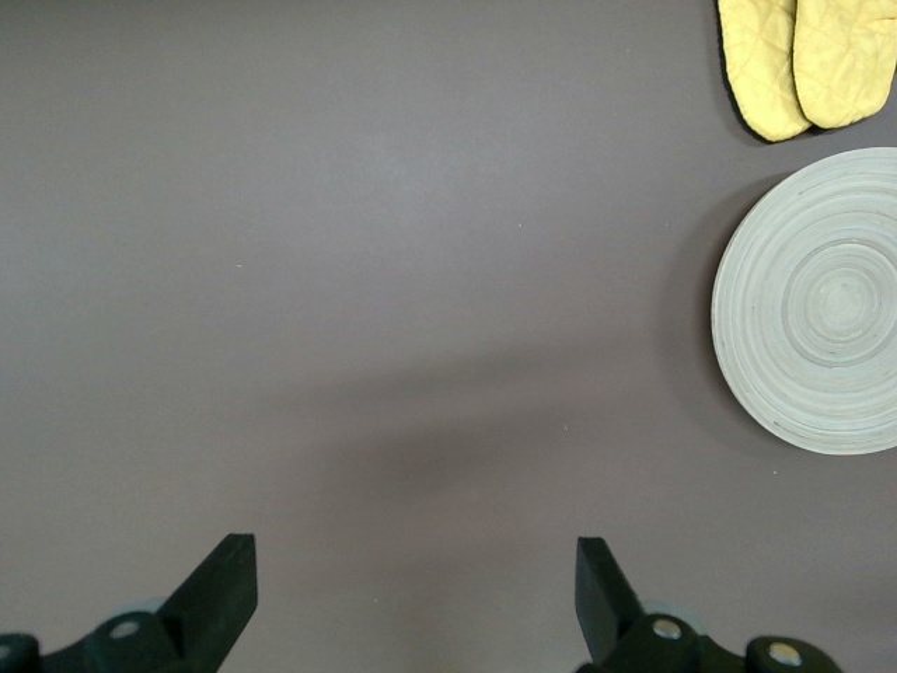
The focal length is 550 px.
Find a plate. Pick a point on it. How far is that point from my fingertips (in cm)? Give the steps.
Where the fingertips would meet: at (418, 548), depth: about 16.4 cm
Plate: at (805, 288), depth: about 53.9 cm
Forward = object depth - fingertip depth = 53.9 - 16.4 = 37.5 cm
Right of the fingertips: about 36.3 cm
Down from the fingertips: about -11.7 cm
Straight-line distance = sqrt(forward^2 + right^2 + down^2) = sqrt(37.5^2 + 36.3^2 + (-11.7)^2) = 53.5 cm
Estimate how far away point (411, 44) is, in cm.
50.4
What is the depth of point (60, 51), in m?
0.498
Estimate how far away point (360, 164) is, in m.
0.520
